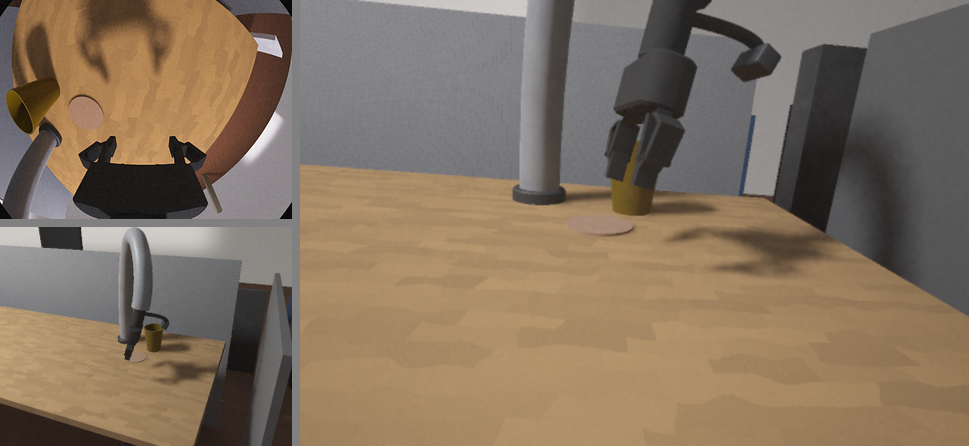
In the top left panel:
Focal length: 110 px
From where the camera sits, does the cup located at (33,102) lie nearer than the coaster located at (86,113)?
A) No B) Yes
B) Yes
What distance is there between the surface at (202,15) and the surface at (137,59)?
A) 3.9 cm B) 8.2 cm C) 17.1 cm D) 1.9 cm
C) 17.1 cm
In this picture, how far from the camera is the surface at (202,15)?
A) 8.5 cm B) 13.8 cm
B) 13.8 cm
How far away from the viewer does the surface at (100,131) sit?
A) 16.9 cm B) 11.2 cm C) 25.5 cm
C) 25.5 cm
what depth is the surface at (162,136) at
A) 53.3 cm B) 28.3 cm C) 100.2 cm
B) 28.3 cm
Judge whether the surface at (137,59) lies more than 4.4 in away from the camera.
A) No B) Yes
B) Yes
